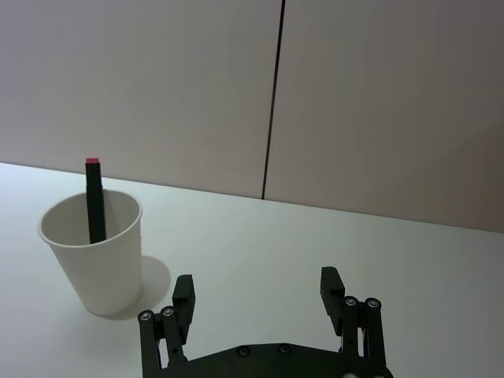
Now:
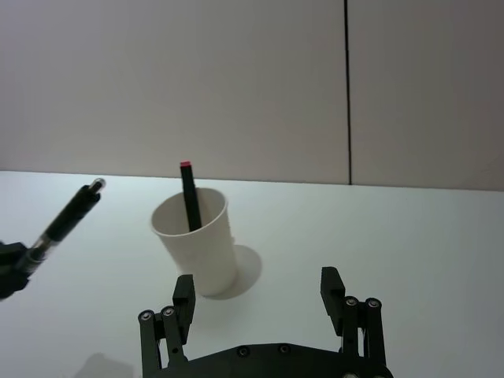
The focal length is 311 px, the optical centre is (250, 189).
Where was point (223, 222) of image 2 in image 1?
[135, 232]
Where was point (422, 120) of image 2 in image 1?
[333, 146]
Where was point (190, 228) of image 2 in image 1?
[92, 238]
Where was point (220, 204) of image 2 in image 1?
[134, 211]
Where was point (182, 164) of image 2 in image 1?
[88, 161]
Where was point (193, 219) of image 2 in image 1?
[96, 227]
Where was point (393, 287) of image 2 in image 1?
[300, 301]
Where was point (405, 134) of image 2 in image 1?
[317, 157]
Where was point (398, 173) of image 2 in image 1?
[307, 192]
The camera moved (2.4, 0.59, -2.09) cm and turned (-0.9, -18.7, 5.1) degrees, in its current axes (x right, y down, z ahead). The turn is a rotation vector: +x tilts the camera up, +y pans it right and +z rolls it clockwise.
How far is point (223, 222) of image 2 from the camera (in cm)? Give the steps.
In image 1: (135, 232)
Lens distortion: small
Without the rotation = (135, 232) rotated by (0.9, 18.7, -5.1) degrees = (245, 230)
Disparity in x = 245 - 223 = 22 px
Pixels from centre = 245 - 250 = -5 px
Depth = (focal length × move right - pixels from centre × move ahead) / disparity = (311 × 2.4 - (-5) × (-2.09)) / 22 = (746.4 - 10.45) / 22 = 735.95 / 22 = 33.5 cm
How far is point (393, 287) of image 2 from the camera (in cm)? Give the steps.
In image 1: (300, 301)
Lens distortion: small
Without the rotation = (300, 301) rotated by (0.9, 18.7, -5.1) degrees = (425, 298)
Disparity in x = 425 - 393 = 32 px
Pixels from centre = 425 - 250 = 175 px
Depth = (focal length × move right - pixels from centre × move ahead) / disparity = (311 × 2.4 - 175 × (-2.09)) / 32 = (746.4 - (-365.75)) / 32 = 1112.15 / 32 = 34.8 cm
